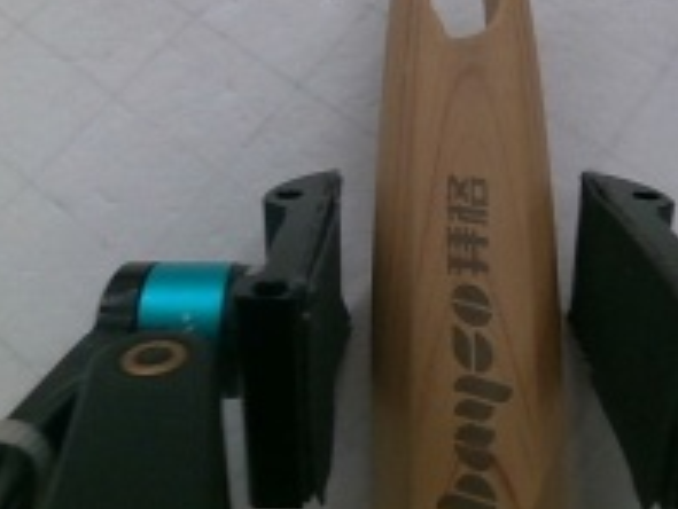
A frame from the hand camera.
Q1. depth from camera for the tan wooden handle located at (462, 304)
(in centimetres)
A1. About 8.8 centimetres.

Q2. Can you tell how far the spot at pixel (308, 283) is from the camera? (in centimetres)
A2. About 7.1 centimetres.

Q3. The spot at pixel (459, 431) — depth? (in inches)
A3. About 3.3 inches.

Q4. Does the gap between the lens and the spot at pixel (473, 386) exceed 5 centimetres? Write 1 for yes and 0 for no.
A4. 1

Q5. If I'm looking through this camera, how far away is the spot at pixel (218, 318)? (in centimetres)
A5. About 7.4 centimetres.

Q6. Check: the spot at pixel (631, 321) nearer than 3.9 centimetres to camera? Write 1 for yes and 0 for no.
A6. 0

